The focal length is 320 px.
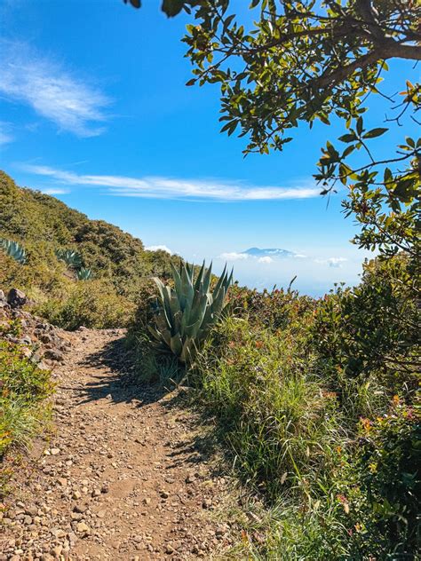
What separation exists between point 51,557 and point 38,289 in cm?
705

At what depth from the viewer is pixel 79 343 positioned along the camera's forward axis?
5723mm

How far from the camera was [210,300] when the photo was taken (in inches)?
188

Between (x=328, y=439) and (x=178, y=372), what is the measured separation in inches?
85.4

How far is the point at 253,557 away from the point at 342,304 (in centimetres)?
165

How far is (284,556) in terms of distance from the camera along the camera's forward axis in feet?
6.04

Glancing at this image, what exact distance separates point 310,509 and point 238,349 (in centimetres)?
186

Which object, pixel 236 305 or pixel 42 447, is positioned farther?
pixel 236 305

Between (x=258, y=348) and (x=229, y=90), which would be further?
(x=258, y=348)

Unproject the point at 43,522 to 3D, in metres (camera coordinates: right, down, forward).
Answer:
(-1.15, 1.66, 2.17)

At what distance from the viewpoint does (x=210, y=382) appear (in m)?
3.74

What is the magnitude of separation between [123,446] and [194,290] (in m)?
2.41

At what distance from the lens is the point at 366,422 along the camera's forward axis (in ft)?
6.52

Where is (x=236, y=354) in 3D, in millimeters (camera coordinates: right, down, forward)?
(324, 916, 3916)

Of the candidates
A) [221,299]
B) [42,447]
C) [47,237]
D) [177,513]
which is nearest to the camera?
[177,513]

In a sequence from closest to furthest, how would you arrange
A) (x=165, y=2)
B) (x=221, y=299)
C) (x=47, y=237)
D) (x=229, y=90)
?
1. (x=165, y=2)
2. (x=229, y=90)
3. (x=221, y=299)
4. (x=47, y=237)

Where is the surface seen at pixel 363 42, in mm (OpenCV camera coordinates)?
(821, -1278, 1698)

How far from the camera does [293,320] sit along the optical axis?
5.18 metres

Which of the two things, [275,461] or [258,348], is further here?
[258,348]

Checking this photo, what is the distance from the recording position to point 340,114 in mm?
1984

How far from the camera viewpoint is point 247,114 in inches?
62.3

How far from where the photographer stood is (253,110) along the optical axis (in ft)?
5.31

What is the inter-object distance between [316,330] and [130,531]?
6.35 feet
